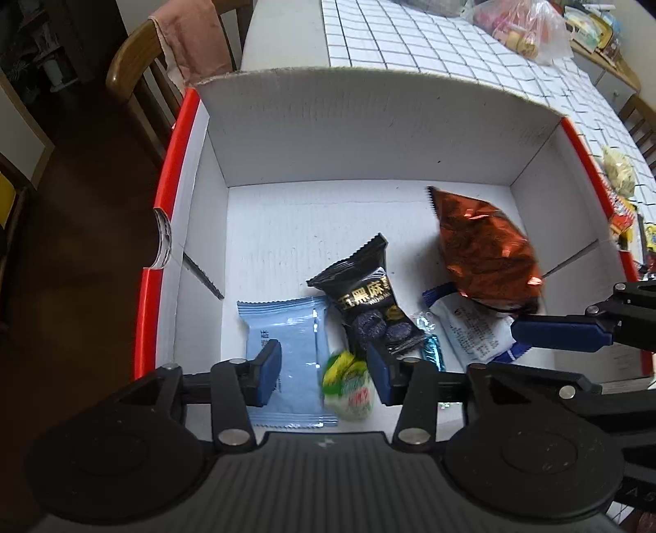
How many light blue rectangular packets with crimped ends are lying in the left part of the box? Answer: Just one
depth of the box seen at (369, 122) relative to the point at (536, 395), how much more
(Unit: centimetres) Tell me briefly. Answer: 12.9 cm farther.
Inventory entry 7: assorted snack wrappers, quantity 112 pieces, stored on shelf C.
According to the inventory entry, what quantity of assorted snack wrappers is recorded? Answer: The recorded quantity is 112 pieces.
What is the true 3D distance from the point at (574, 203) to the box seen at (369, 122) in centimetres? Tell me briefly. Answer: Looks like 17.1 cm.
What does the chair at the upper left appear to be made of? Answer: Wood
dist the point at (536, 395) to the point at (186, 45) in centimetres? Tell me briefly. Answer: About 71.5 cm, straight-line.
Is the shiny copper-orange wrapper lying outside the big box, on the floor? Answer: No, it is inside the box.
